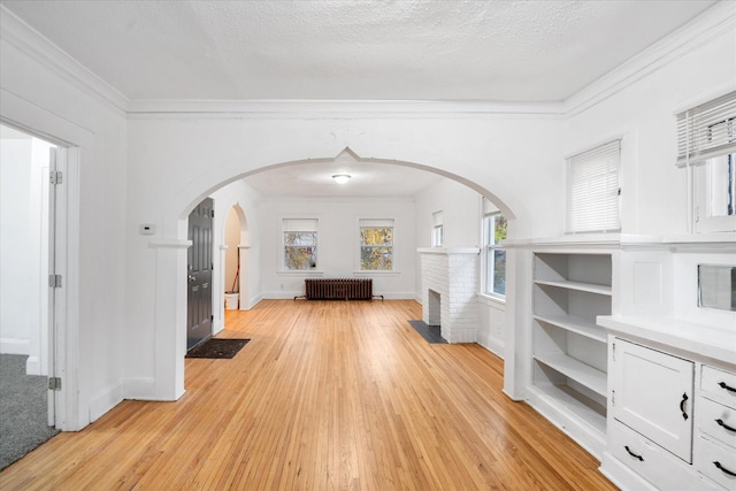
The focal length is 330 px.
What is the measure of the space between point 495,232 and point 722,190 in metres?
2.99

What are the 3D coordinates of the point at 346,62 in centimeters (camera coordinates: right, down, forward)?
(-16, -135, 245)

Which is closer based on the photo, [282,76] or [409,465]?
[409,465]

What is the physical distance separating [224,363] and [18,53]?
336 cm

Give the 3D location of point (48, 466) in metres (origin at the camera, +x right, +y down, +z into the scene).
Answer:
(-2.08, 1.44, 2.17)

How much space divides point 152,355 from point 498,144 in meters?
3.83

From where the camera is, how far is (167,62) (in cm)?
247

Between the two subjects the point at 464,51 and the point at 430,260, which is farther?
the point at 430,260

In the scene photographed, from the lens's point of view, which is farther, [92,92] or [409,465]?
[92,92]

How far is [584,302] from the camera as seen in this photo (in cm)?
295

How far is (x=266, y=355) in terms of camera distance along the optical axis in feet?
14.4

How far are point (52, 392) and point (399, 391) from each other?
9.50 feet

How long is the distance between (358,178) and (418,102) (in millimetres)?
3641

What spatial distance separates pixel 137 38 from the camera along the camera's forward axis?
7.16ft

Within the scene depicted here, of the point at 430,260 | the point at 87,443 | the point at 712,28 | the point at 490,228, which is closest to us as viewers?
the point at 712,28

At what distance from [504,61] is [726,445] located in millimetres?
2523

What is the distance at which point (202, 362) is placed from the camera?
4.12 meters

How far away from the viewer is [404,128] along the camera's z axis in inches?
124

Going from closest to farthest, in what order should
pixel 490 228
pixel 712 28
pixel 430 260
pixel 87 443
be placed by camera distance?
pixel 712 28, pixel 87 443, pixel 490 228, pixel 430 260

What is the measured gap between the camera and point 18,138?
4.25 meters

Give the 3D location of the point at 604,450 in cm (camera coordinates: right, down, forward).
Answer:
(158, 137, 222)

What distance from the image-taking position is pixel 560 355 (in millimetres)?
3068

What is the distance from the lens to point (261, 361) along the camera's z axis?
13.6 feet
